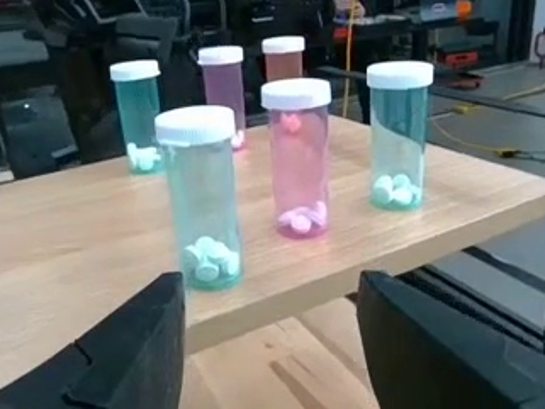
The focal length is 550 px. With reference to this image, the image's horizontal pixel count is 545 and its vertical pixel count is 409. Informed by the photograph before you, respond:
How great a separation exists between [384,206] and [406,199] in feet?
0.033

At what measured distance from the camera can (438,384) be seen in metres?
0.076

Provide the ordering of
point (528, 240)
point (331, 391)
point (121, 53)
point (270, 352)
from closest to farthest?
point (331, 391) < point (270, 352) < point (121, 53) < point (528, 240)

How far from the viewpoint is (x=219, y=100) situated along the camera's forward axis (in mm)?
337

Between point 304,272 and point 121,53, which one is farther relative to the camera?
point 121,53

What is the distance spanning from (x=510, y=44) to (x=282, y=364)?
17.411 ft

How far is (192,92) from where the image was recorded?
47.9cm

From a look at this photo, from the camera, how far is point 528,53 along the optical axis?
16.368 ft

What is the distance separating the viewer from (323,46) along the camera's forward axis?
97.02 inches

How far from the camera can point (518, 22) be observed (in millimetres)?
4952

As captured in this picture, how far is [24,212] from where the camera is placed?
27.4 centimetres

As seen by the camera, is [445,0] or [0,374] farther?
[445,0]

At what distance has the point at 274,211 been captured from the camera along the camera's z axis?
0.858 ft

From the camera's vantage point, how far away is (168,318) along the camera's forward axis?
3.34 inches

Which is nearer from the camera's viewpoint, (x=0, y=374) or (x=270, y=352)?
(x=0, y=374)

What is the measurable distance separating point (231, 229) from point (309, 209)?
46 mm

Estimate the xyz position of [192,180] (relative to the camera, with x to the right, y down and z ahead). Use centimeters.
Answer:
(-2.7, -0.8, 18.4)

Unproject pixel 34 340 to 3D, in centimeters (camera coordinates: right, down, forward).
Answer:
(-7.9, 4.5, 17.5)

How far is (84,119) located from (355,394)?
13.53 inches

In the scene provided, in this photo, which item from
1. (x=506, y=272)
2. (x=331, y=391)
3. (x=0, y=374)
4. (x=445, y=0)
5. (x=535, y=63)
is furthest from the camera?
(x=535, y=63)

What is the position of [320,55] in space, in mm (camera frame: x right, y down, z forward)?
(214, -689, 2543)

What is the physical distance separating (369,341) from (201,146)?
98mm

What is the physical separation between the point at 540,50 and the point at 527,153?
7.654 ft
